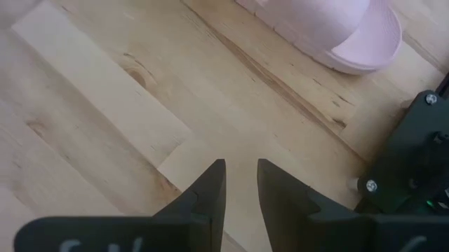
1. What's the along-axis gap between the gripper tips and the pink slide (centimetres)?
around 11.7cm
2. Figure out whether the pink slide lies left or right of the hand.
right
